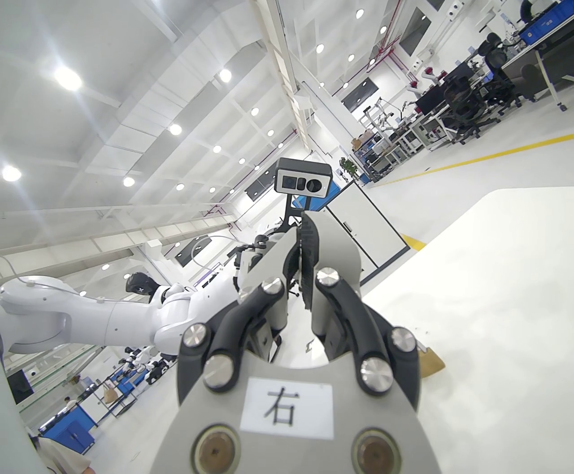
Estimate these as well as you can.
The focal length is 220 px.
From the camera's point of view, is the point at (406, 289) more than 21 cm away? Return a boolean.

True

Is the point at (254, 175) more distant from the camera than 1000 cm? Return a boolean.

False

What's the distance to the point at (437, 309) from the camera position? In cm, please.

34 cm.

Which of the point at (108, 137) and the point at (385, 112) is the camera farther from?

The point at (385, 112).

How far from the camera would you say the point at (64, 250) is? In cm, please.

412 cm.

